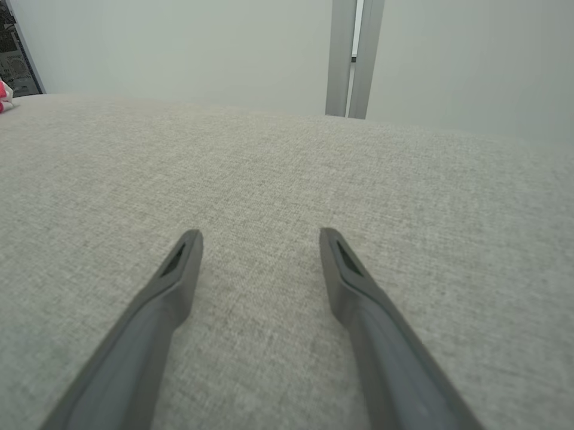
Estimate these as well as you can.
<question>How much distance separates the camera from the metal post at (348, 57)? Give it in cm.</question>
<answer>approx. 52 centimeters</answer>
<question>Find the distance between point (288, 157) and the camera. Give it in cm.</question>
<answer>approx. 18 centimeters</answer>
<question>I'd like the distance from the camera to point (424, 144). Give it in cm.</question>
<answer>approx. 20 centimeters</answer>
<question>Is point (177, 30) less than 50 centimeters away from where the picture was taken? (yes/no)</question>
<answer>no</answer>
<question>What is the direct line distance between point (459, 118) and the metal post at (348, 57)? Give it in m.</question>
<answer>approx. 0.21 meters</answer>
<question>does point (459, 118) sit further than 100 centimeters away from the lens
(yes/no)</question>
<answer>no</answer>
